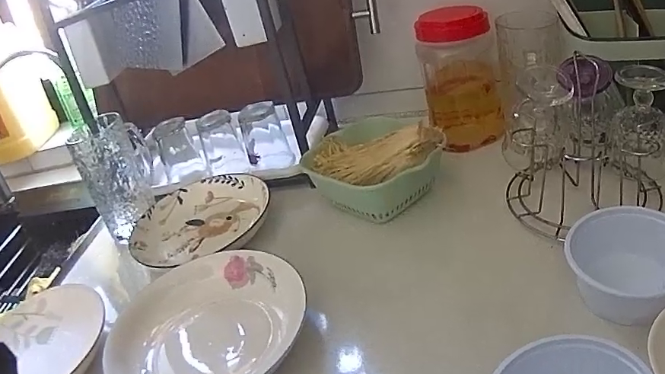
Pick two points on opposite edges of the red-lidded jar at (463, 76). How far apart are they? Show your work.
Real size ≈ 9.0 cm
Edges: (425, 84), (497, 70)
Size in pixels = √((497 − 425)² + (84 − 70)²) = 73 px
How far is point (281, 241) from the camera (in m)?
0.599
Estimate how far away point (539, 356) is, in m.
0.366
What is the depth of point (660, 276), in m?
0.453
